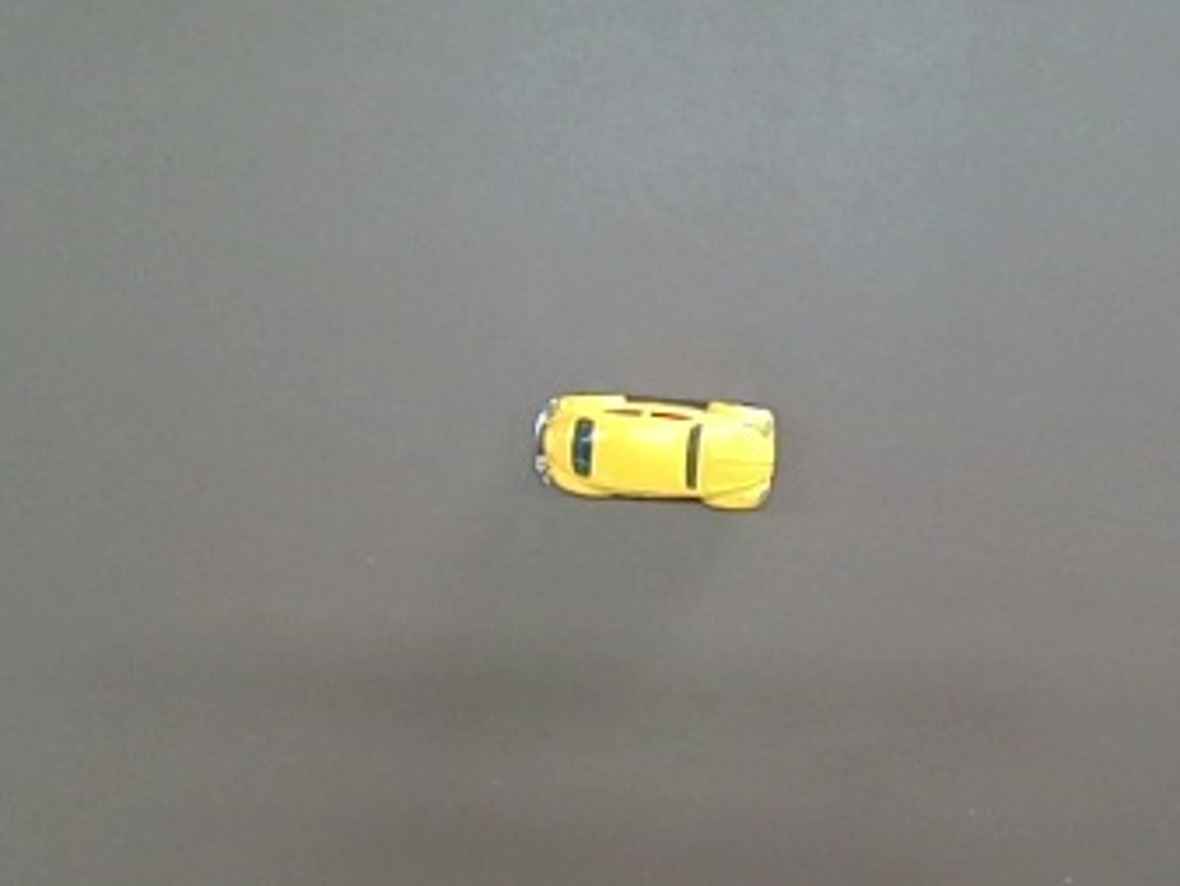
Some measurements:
Q1. What does the yellow beetle car seen at 604,446 measure across? Use a full sentence.
A1. From the image, the width of the yellow beetle car seen at 604,446 is estimated at 4.4 cm.

Q2. Camera distance of the yellow beetle car seen at 604,446? Use a full sentence.
A2. The depth of the yellow beetle car seen at 604,446 is 60.7 cm.

Q3. How big is the yellow beetle car seen at 604,446 along its longest side? Use a full sentence.
A3. Physically, the yellow beetle car seen at 604,446 is about 10.7 cm in length.

